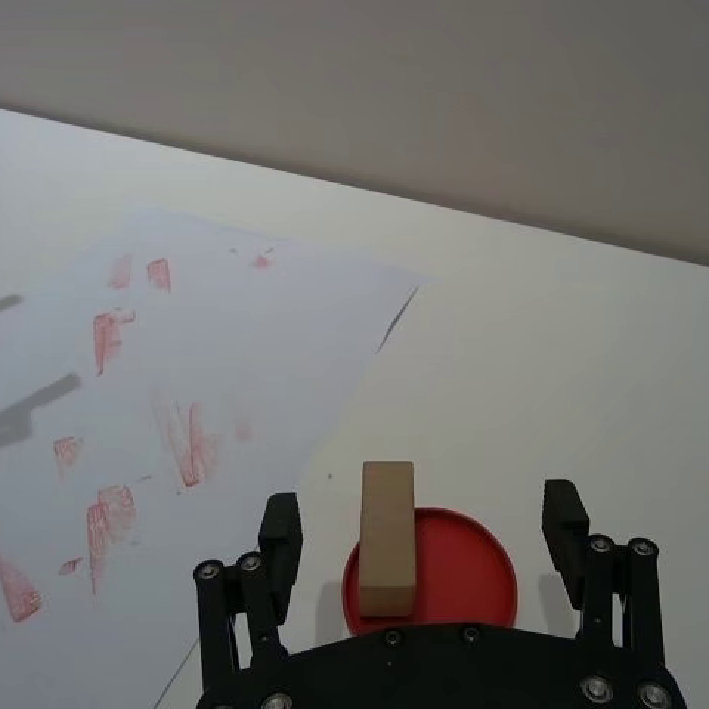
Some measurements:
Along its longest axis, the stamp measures two inches.
